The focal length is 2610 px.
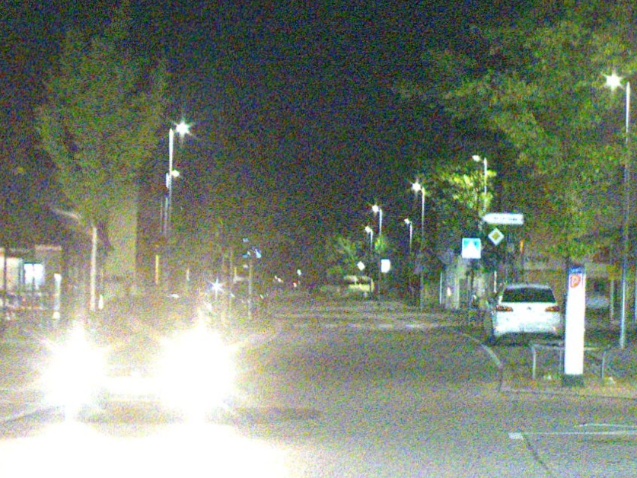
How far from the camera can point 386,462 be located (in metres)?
23.3

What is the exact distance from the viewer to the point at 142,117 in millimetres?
41759

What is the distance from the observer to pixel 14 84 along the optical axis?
242ft

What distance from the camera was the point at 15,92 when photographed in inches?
2908

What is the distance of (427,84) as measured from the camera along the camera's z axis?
1609 inches

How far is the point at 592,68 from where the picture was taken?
40802 mm
